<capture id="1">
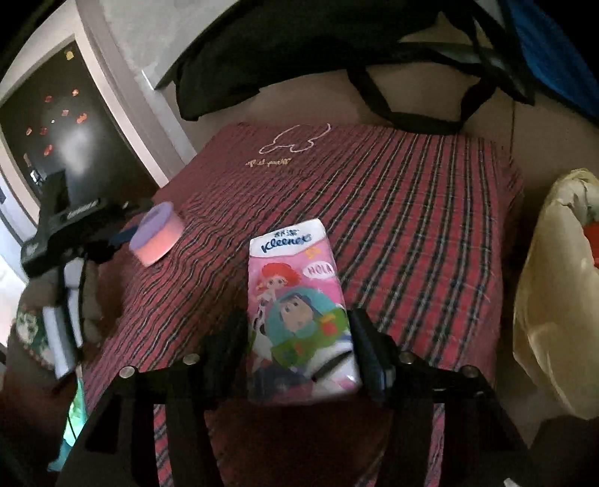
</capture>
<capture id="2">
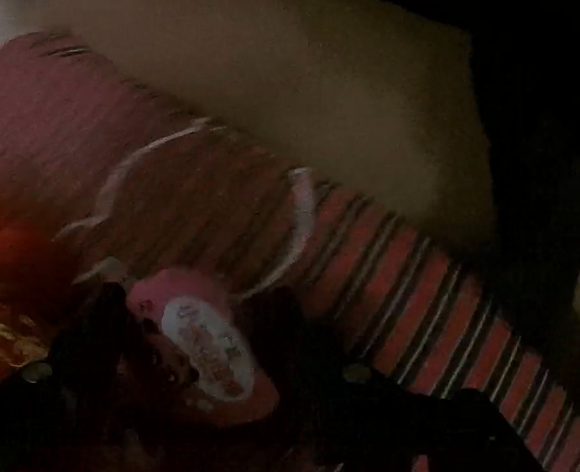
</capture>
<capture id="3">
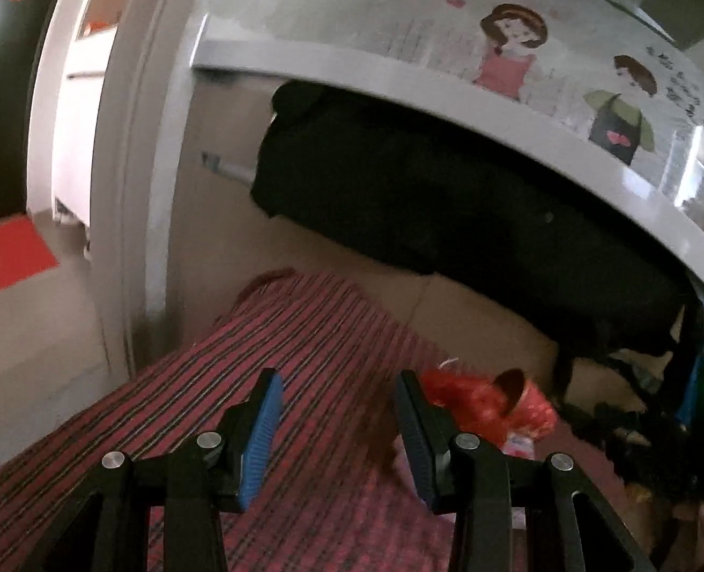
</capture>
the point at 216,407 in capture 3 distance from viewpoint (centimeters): 25.1
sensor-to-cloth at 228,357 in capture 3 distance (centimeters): 30.3
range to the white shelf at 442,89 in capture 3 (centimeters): 32.1
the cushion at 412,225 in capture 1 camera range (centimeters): 15.4
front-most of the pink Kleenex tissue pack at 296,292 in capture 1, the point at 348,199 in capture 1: pink Kleenex tissue pack at 296,292 in capture 1
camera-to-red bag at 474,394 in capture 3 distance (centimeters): 25.8
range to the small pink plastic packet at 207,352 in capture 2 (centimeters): 10.0
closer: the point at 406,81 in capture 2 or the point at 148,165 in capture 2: point at 406,81 in capture 2
